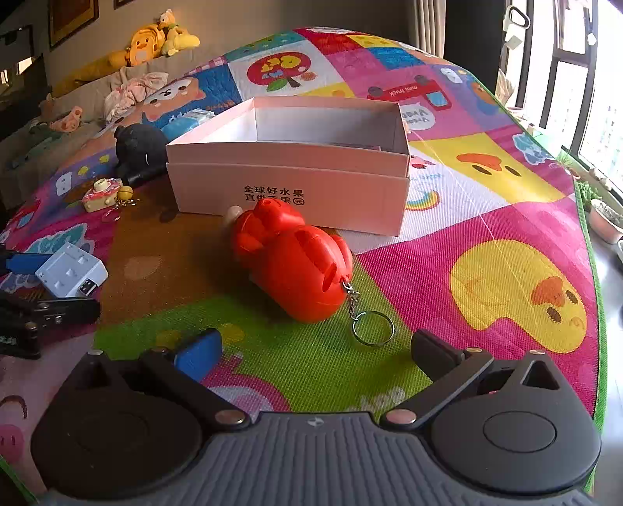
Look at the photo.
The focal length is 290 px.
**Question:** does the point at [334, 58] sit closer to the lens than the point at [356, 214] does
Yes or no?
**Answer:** no

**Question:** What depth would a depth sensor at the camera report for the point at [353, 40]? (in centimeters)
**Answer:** about 51.5 centimetres

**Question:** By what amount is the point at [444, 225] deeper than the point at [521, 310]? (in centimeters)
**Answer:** about 6.7 centimetres

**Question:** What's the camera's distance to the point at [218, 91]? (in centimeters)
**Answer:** about 46.7 centimetres

